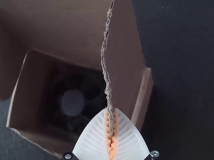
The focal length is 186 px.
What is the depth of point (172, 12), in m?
0.288
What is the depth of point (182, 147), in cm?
24.0
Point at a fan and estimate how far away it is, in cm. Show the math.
Position in the image: (72, 101)
Opposite edges: (76, 75), (80, 133)
Span in the image = sqrt((80 - 76)**2 + (133 - 75)**2) = 58 px
True span ~ 8.9 cm
Distance from the camera = focal length * true span / span in the image = 186 * 8.9 / 58 = 28.5 cm
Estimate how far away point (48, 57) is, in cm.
27.0
